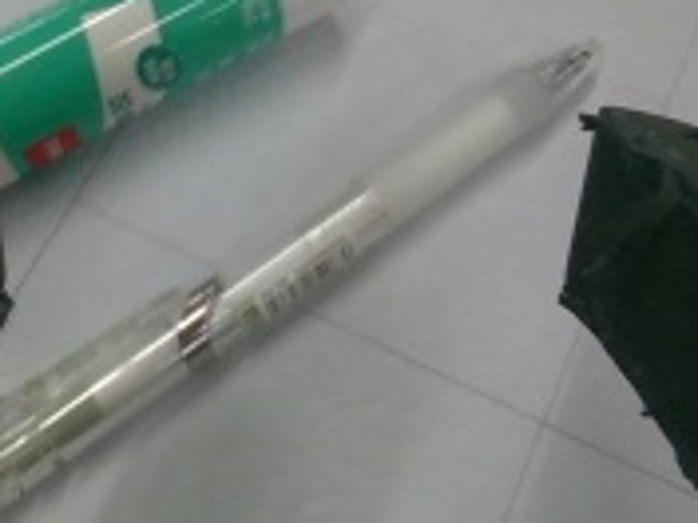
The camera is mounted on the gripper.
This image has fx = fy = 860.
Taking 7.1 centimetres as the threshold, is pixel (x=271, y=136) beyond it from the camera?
yes
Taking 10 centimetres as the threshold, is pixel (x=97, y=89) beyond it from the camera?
yes
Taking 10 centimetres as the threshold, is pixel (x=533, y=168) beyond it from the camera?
yes
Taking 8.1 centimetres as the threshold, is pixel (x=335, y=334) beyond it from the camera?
yes
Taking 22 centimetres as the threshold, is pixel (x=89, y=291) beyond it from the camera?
no
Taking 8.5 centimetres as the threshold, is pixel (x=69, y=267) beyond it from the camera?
yes
